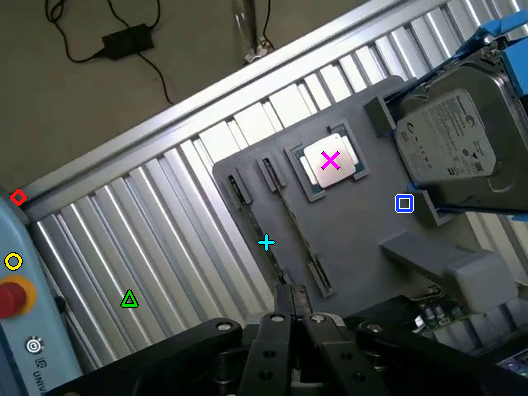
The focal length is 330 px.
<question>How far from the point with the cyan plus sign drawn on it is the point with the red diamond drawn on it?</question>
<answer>It's about 26.2 cm.</answer>
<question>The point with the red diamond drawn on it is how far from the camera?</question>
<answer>I'd estimate 33.2 cm.</answer>
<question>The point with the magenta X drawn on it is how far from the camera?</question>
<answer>I'd say 30.5 cm.</answer>
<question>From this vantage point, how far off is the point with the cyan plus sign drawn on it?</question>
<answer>Around 31.9 cm.</answer>
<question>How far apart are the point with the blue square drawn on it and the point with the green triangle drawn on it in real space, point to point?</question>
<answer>Around 29.7 cm.</answer>
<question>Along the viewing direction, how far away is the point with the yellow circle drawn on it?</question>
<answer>28.9 cm or so.</answer>
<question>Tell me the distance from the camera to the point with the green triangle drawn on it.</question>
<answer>33.6 cm from the camera.</answer>
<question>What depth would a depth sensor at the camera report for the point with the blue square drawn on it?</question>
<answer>The point with the blue square drawn on it sits about 31.9 cm away.</answer>
